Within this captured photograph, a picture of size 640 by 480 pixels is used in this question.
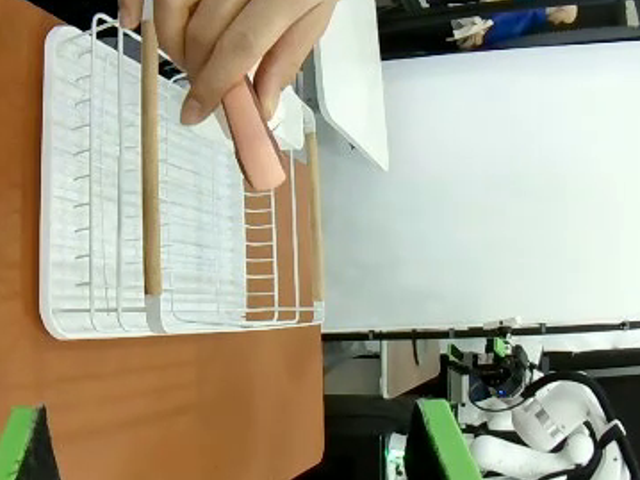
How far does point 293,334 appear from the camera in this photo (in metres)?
1.133

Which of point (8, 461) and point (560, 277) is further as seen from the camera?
point (560, 277)

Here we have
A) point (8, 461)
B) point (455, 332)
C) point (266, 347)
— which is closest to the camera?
point (8, 461)

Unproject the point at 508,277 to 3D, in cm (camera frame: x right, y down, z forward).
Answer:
(55.1, 10.7, 182.7)

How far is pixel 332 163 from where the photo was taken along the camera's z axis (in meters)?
1.951

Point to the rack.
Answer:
[173, 213]

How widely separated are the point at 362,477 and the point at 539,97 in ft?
4.391

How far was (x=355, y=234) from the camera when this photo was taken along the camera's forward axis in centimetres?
191.6

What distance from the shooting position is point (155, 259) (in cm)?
49.5

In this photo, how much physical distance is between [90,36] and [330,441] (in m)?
1.757

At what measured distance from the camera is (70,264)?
1.924 ft

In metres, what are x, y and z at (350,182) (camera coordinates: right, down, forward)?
(0.093, -0.170, 1.937)

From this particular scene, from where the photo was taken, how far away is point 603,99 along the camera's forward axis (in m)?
1.823

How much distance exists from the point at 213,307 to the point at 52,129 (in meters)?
0.369

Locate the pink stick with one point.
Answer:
(259,140)

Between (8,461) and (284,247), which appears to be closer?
(8,461)

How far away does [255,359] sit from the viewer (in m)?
0.976

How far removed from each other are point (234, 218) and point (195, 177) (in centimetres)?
11.8

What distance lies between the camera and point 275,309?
1.057 metres
